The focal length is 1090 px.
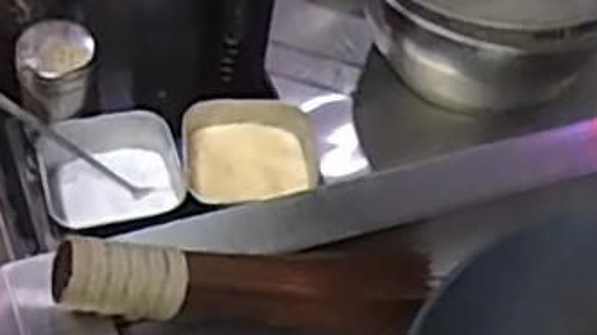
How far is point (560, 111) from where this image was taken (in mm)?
958

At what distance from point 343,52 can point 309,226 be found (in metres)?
0.285

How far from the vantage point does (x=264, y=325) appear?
0.768 meters

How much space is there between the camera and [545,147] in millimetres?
844

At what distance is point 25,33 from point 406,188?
0.312 m

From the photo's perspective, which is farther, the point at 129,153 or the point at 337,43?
the point at 337,43

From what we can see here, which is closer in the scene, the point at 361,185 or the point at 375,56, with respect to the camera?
the point at 361,185

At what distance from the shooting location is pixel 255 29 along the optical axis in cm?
91.7

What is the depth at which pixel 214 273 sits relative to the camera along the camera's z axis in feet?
2.430

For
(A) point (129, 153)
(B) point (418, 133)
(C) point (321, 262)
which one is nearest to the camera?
(C) point (321, 262)

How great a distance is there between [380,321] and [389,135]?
0.247 metres

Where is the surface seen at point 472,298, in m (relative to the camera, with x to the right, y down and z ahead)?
(0.107, 0.081, 0.678)

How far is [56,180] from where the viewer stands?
867 millimetres

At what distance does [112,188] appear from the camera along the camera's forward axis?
2.802 ft

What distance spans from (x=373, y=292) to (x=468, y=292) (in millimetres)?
114

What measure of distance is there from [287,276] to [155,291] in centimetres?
10.3

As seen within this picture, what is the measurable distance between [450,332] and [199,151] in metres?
0.297

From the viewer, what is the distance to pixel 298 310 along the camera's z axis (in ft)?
2.521

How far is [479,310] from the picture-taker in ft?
2.229

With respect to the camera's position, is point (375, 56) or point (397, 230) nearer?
point (397, 230)

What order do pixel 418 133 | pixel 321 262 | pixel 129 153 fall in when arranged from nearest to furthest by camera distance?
1. pixel 321 262
2. pixel 129 153
3. pixel 418 133

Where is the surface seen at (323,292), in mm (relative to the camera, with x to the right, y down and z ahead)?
(18, 89, 768)

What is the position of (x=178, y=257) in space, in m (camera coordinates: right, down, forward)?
(-0.080, 0.059, 0.717)
